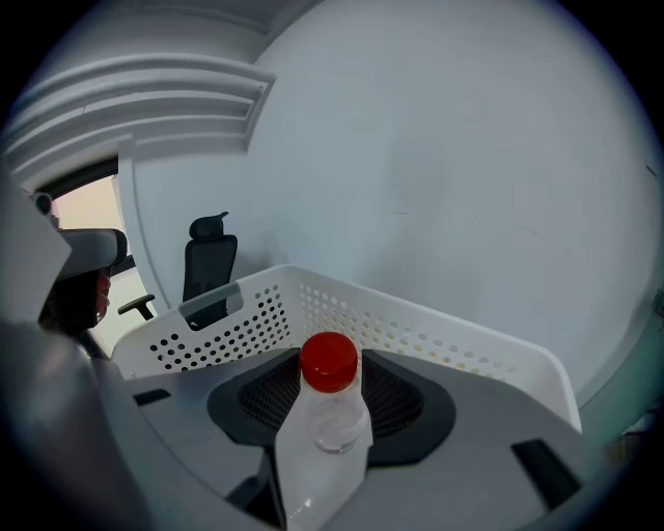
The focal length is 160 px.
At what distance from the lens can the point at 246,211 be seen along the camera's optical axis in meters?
1.26

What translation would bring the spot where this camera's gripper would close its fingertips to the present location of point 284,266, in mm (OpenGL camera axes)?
(-63, 60, -124)

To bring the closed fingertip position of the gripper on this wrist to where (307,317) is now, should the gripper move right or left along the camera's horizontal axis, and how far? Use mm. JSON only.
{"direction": "left", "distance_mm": 33}

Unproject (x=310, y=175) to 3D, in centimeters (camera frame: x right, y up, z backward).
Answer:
(-10.7, 49.2, -73.9)

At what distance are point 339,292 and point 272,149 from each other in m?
1.13

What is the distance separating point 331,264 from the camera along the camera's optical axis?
855mm

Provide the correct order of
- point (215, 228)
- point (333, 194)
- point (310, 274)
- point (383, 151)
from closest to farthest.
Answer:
point (310, 274) → point (383, 151) → point (333, 194) → point (215, 228)

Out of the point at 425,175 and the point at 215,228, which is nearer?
the point at 425,175

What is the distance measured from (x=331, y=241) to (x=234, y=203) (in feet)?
3.28

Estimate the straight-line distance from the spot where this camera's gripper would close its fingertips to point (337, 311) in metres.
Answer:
0.10

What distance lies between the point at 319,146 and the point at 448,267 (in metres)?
0.77

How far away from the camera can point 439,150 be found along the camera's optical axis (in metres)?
0.37

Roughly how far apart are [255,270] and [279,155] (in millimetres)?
1076

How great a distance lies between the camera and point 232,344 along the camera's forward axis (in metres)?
0.19

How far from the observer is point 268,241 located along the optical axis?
1.23 meters

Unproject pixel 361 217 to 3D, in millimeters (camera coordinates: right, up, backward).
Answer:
(129, 229, -647)

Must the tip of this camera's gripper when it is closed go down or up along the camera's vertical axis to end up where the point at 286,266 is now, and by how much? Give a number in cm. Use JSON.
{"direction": "up", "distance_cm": 6.0}

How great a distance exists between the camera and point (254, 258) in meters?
1.46

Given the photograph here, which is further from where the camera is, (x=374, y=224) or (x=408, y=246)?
(x=374, y=224)

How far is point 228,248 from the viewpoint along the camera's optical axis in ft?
2.51

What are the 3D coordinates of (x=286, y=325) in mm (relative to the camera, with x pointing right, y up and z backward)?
(-78, -96, -263)

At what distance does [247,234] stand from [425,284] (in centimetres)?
143.4

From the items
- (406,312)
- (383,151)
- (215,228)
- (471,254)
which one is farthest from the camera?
(215,228)

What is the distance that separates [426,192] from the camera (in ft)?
1.48

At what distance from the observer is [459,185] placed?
37.9 centimetres

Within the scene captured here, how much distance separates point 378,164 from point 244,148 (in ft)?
4.05

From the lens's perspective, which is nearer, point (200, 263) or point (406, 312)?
point (406, 312)
